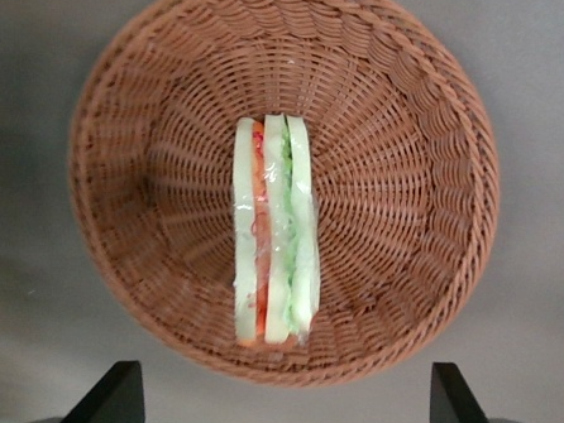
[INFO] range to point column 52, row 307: 462 mm.
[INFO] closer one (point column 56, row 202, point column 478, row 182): Point column 478, row 182.
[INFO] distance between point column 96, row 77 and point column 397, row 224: 228 mm.
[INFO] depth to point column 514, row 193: 350 mm.
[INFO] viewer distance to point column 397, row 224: 359 mm.
